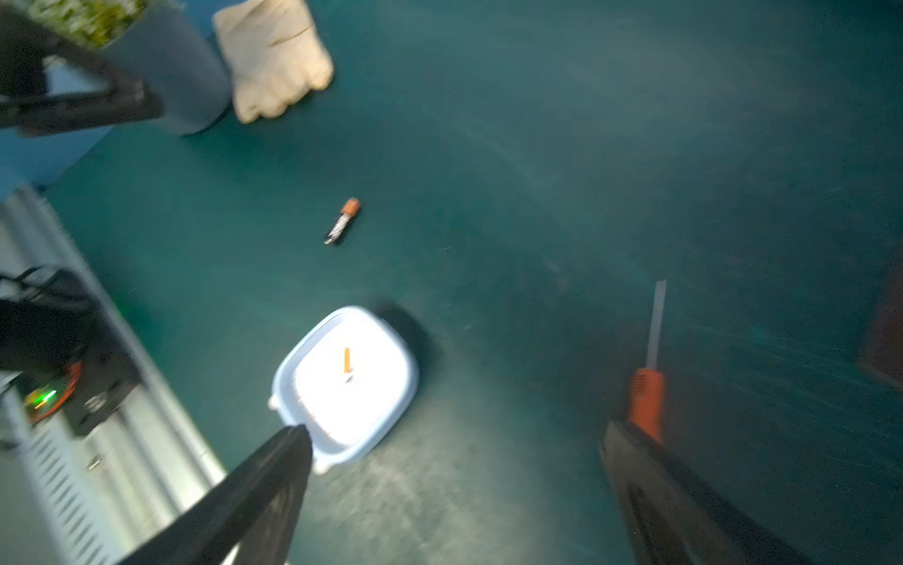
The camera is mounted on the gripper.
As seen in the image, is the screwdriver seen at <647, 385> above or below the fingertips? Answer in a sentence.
The screwdriver seen at <647, 385> appears above the fingertips in the image.
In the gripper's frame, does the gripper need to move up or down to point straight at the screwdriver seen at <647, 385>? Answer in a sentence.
In the tool frame, the vertical direction toward the screwdriver seen at <647, 385> is down.
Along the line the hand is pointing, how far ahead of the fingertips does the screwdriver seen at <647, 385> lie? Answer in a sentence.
Moving straight along its axis, the tool tip reaches the level of the screwdriver seen at <647, 385> after 4 in.
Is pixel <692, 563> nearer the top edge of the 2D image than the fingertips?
No.
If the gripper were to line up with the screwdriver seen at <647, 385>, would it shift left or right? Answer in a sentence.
The screwdriver seen at <647, 385> is positioned to the gripper's right.
